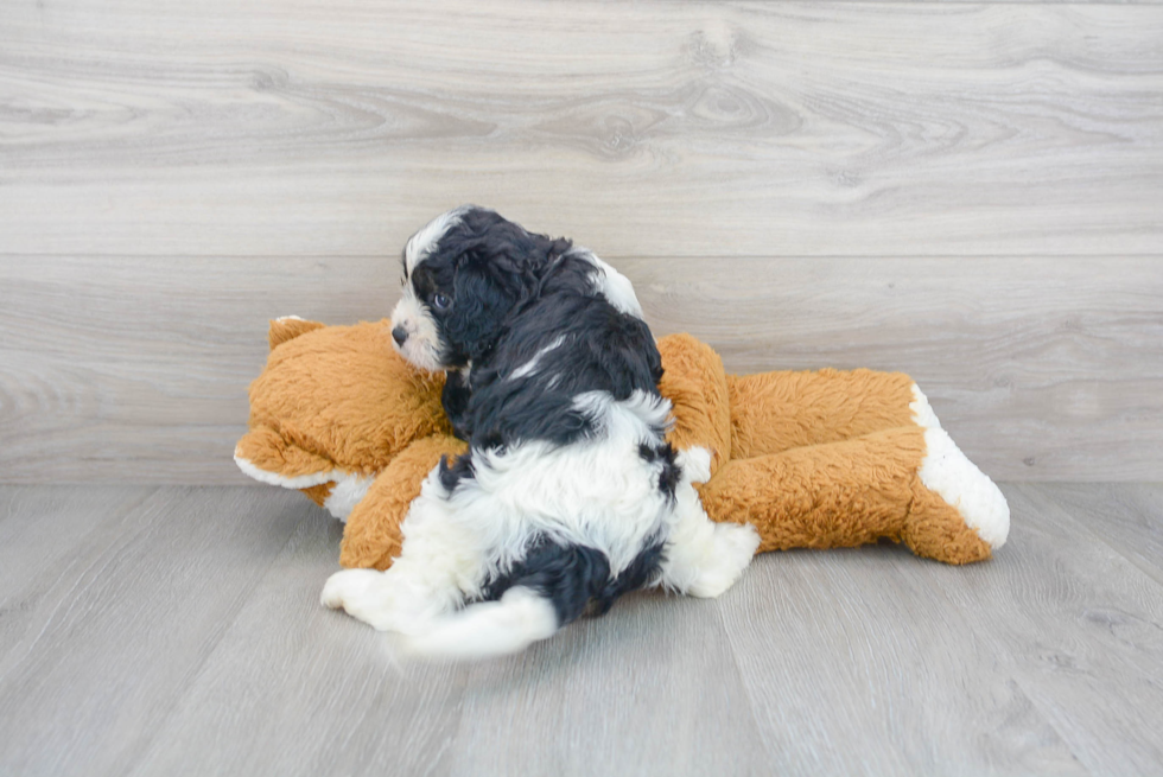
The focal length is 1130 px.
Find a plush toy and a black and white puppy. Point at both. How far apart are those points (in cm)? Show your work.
Plush toy: at (745, 425), depth: about 81.9 cm
Black and white puppy: at (535, 452), depth: about 65.2 cm
Difference across the image: about 14.5 cm
Depth difference = 81.9 - 65.2 = 16.7 cm
Total distance = sqrt(difference across the image^2 + depth difference^2) = sqrt(14.5^2 + 16.7^2) = 22.1 cm
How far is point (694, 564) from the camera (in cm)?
71.1
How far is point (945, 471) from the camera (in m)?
0.75
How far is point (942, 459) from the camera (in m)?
0.76
